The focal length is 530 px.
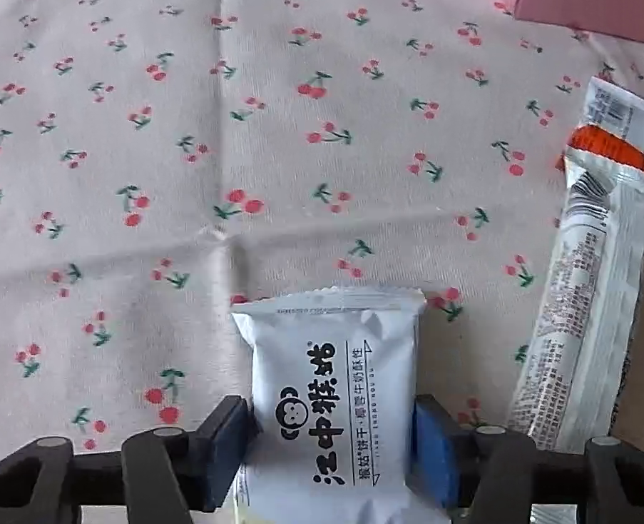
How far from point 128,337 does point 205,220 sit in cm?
5.1

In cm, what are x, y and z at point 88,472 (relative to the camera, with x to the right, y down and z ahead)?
(-4.4, 3.9, 8.6)

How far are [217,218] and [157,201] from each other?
0.03 metres

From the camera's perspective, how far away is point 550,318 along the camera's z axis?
15.4cm

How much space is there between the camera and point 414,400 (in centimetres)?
14.4

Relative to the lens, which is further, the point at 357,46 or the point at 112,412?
the point at 357,46

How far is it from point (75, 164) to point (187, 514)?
177mm

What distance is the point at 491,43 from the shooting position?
238 mm

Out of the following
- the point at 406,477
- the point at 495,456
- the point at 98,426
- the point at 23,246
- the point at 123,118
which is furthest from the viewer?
the point at 123,118

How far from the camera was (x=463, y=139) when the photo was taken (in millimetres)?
210

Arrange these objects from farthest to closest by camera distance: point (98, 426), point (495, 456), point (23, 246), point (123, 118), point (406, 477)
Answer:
point (123, 118) > point (23, 246) > point (98, 426) > point (406, 477) > point (495, 456)

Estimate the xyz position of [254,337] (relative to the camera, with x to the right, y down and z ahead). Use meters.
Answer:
(-0.019, 0.022, 0.151)

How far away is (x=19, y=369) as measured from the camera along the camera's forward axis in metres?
0.17

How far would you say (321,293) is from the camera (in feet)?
0.52

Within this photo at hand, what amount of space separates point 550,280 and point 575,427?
5.4 cm

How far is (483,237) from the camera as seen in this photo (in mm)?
189

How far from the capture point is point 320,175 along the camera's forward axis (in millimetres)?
201

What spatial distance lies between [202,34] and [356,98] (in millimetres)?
86

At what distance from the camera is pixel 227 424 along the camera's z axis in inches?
4.76

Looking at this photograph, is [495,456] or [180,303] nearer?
[495,456]

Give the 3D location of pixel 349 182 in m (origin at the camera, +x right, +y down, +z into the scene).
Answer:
(0.010, -0.030, 0.200)

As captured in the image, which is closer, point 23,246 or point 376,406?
point 376,406

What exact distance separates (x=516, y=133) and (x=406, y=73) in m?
0.06
